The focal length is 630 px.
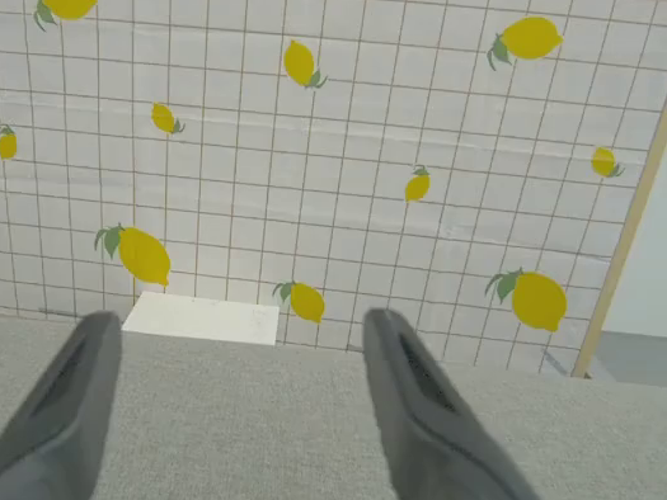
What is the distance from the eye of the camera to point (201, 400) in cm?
36.4

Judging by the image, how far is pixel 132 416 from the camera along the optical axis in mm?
339

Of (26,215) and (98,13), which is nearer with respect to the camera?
(98,13)

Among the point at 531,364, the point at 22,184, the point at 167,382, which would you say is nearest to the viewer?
the point at 167,382

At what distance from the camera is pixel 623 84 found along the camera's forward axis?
0.88 meters

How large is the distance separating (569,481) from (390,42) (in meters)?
0.64

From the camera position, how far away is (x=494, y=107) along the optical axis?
88.3cm

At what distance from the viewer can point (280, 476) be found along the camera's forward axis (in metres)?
0.31

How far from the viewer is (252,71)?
85.0cm

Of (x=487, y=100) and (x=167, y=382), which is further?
(x=487, y=100)

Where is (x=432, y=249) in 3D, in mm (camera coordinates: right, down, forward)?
(138, -1, 953)

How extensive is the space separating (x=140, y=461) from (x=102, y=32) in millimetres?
689

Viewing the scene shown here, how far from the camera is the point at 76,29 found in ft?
2.67

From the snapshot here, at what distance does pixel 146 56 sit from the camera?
834 mm

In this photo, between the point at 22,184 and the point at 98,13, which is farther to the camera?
the point at 22,184

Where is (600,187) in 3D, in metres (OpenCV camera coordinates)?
(0.352, -0.084, 0.927)

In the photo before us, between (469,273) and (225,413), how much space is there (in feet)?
2.20

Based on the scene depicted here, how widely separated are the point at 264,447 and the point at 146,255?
0.67 metres

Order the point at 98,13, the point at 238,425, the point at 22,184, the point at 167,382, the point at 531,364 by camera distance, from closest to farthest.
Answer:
the point at 238,425
the point at 167,382
the point at 98,13
the point at 22,184
the point at 531,364

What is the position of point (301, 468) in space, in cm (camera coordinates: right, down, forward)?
(-1.6, 11.1, 31.5)

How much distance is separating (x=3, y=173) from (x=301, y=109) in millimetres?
456

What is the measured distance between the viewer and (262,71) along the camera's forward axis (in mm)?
851

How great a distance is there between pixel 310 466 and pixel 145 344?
16.5cm
